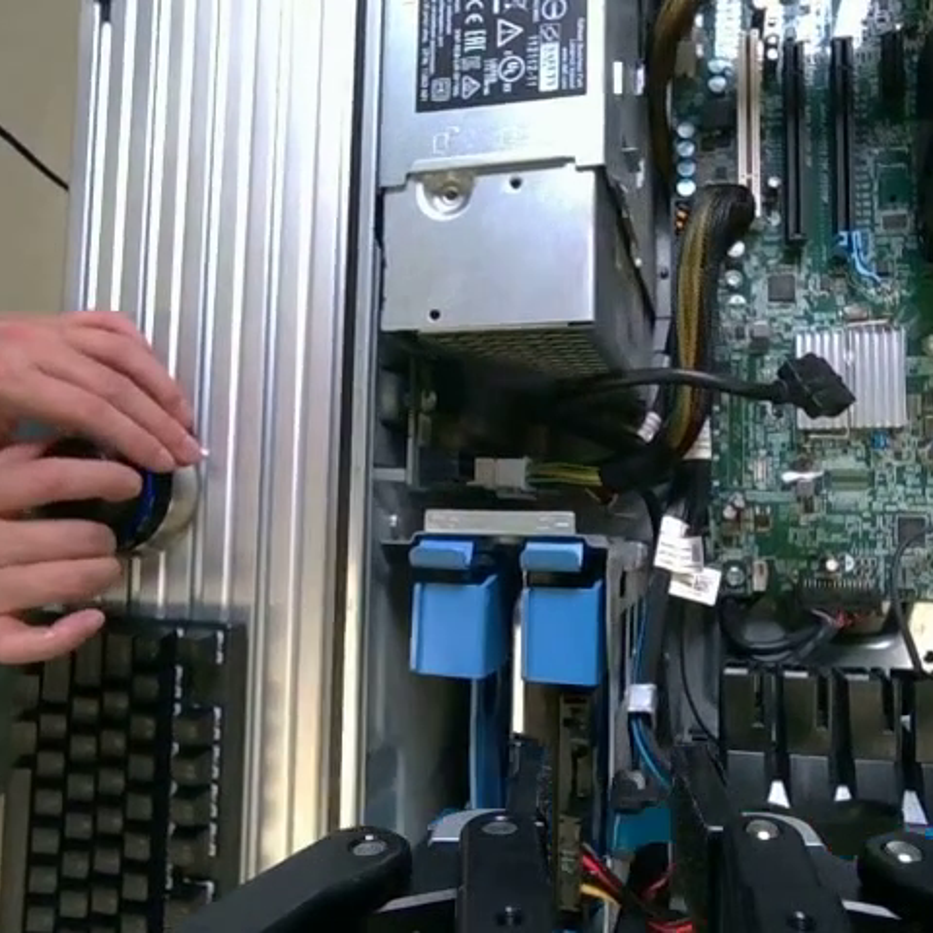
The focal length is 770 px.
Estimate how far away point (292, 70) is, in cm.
43.2
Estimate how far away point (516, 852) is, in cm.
8.9
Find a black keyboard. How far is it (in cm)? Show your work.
Pixel: (121, 815)
Opposite edges: (15, 773), (240, 785)
Apparent span = √((240 - 15)² + (785 - 773)²) = 225 px
Physical span ≈ 12.0 cm
Depth = focal length × physical span / apparent span = 770 × 12.0 / 225 = 41.1 cm
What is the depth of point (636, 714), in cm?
25.9
